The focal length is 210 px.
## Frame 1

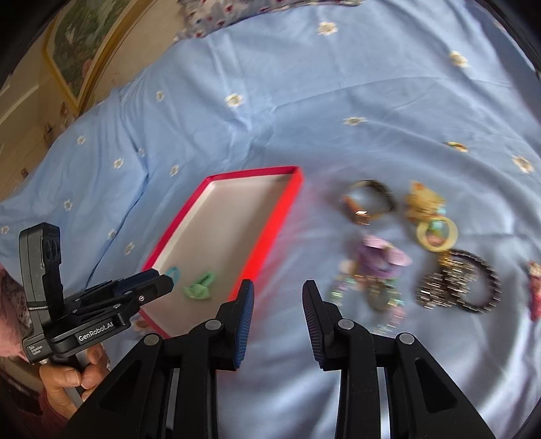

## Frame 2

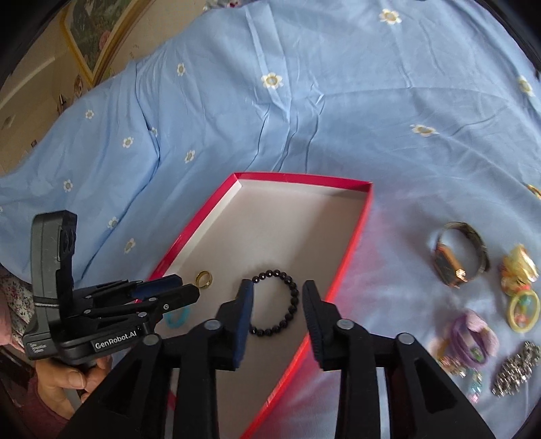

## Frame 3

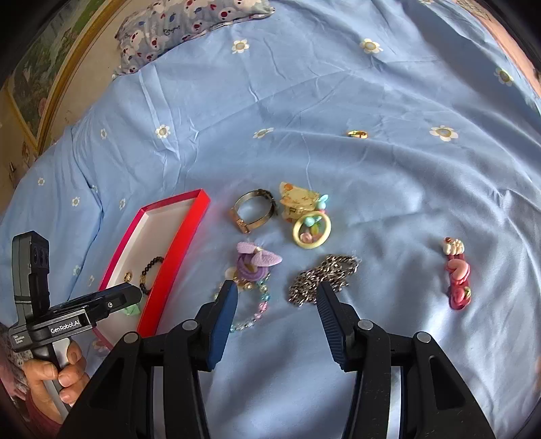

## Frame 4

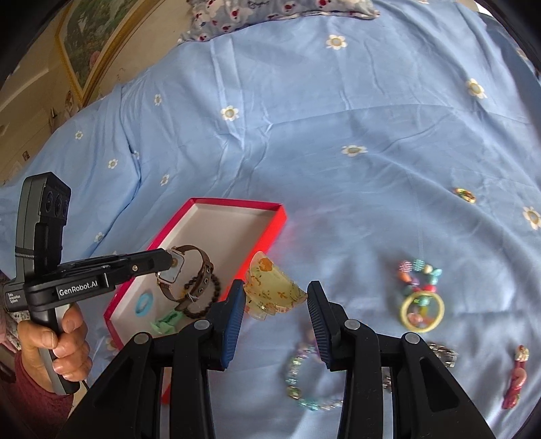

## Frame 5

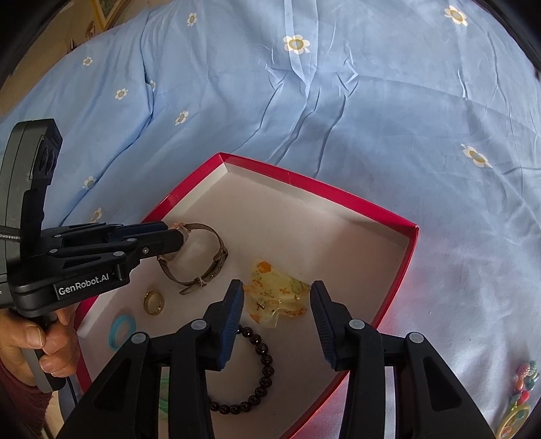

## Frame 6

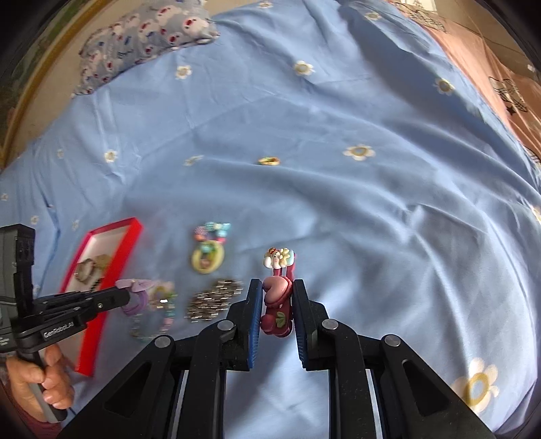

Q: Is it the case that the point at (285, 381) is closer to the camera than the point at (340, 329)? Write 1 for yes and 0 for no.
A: 0
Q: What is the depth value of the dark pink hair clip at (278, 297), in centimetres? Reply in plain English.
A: Close to 10.7 cm.
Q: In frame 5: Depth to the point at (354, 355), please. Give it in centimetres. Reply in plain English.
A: Looks like 6.1 cm.
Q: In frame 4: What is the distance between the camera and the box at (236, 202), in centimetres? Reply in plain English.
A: Roughly 32.2 cm.
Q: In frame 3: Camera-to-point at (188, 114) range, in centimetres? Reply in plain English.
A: Depth: 48.0 cm.
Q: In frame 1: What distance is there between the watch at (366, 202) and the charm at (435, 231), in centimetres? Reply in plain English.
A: Around 9.4 cm, point to point.
